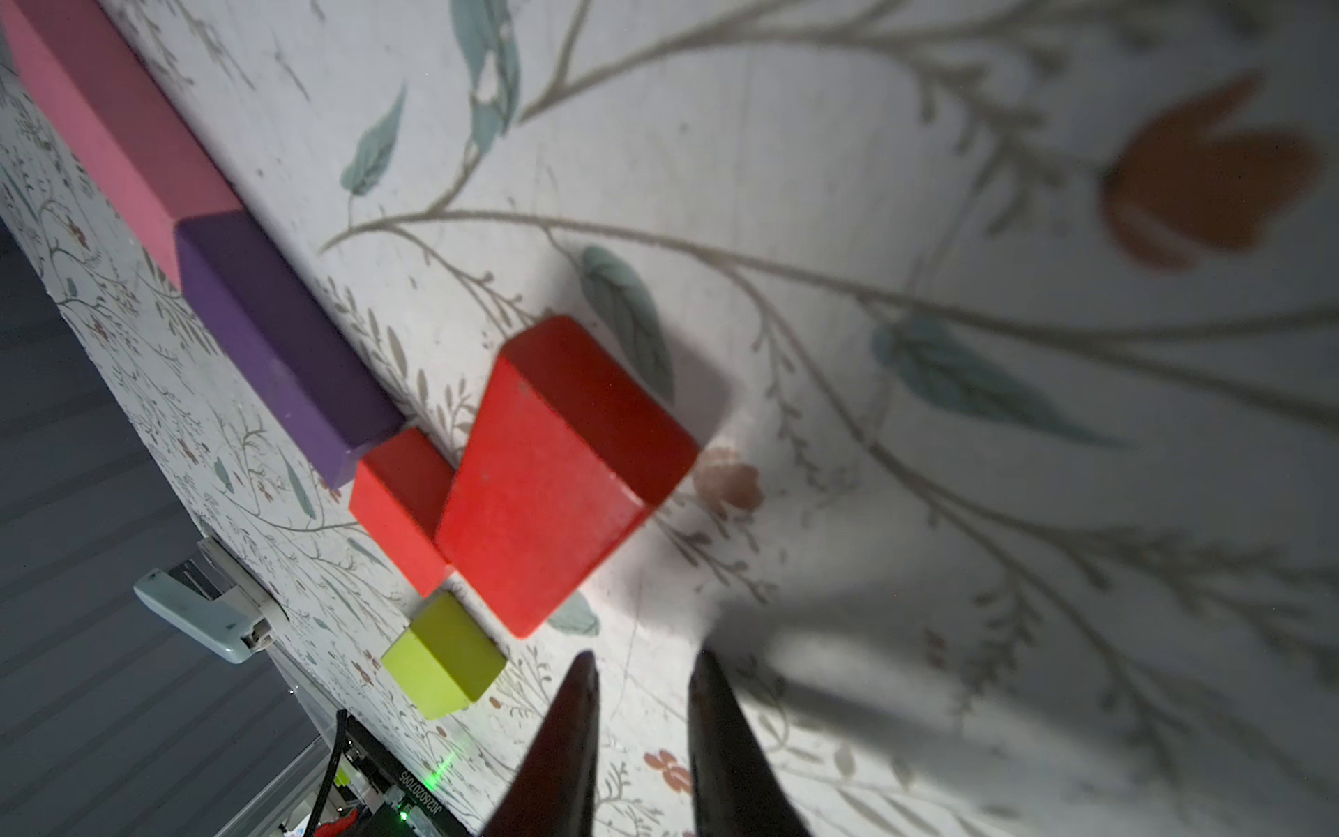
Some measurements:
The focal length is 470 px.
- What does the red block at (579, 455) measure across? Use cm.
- about 2.7 cm
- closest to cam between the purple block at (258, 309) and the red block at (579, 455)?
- the red block
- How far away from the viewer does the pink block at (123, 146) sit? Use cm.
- about 10.1 cm
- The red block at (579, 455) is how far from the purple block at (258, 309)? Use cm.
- about 9.4 cm
